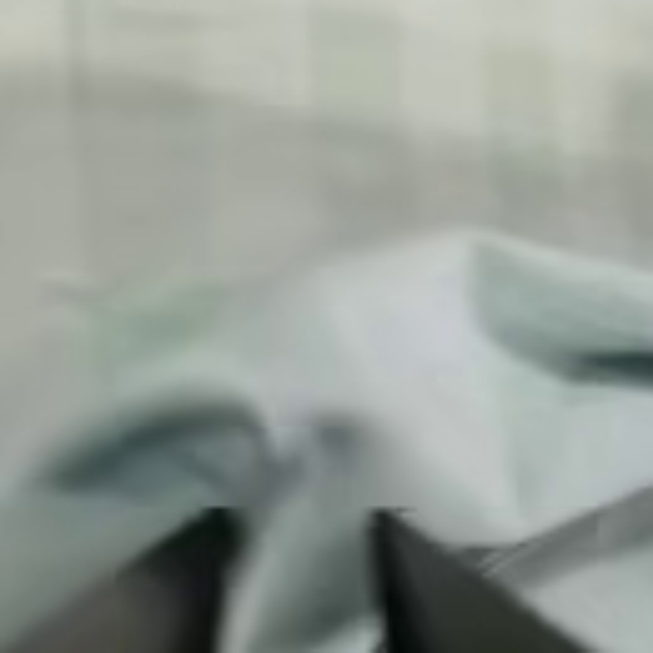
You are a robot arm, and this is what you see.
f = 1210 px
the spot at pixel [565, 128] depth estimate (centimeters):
40.7
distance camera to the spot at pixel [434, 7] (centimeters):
36.5
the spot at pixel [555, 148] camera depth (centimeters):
40.1
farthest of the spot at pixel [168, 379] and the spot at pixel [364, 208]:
spot at pixel [364, 208]
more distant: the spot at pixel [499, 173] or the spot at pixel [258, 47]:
spot at pixel [499, 173]
